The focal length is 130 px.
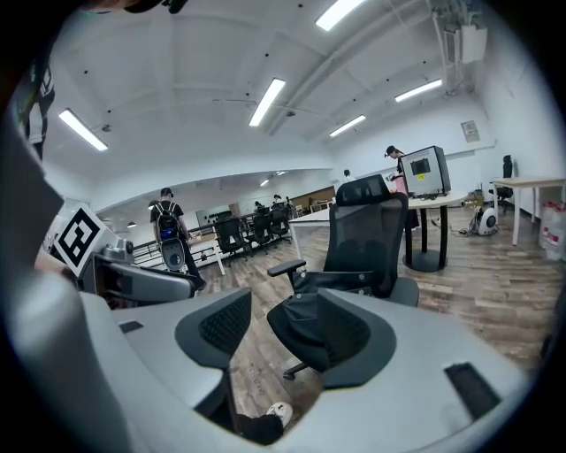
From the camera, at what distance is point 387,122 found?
302.5cm

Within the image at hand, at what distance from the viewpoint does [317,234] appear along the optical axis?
360.8 centimetres

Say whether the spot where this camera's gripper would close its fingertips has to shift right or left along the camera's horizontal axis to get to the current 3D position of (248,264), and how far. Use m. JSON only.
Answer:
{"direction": "left", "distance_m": 0.723}

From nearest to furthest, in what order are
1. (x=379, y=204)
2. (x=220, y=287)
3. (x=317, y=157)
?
(x=379, y=204) < (x=220, y=287) < (x=317, y=157)

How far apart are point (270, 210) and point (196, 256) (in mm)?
2296

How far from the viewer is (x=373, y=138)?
3.644m

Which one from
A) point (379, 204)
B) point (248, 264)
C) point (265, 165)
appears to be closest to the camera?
point (379, 204)

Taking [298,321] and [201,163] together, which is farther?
[201,163]

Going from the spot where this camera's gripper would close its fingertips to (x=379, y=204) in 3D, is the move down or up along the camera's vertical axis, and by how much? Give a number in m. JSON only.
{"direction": "up", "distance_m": 0.146}

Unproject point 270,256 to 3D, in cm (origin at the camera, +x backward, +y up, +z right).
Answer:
(-286.5, -78.7, -29.4)

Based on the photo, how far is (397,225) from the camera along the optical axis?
0.583 m

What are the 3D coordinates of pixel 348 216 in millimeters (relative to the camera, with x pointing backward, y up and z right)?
(-848, 28, 437)

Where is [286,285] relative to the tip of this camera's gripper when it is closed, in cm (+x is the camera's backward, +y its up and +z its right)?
(-151.5, -78.9, 4.1)

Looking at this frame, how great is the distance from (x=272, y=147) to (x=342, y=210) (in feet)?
13.251

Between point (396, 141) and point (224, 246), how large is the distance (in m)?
5.749

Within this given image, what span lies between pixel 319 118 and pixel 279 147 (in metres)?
1.645

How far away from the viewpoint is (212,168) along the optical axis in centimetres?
317.4

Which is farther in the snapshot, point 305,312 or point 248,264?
point 248,264

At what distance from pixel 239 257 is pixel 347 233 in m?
2.954

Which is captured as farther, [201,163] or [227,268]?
[201,163]

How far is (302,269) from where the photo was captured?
190.8 centimetres

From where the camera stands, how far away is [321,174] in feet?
18.041

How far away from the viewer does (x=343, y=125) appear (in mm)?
3245

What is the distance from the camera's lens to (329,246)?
2.922ft

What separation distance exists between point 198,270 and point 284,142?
15.512 feet

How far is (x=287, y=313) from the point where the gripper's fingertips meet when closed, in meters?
0.481

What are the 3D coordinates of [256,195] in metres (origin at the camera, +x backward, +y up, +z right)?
(-5.520, 1.081, -1.128)
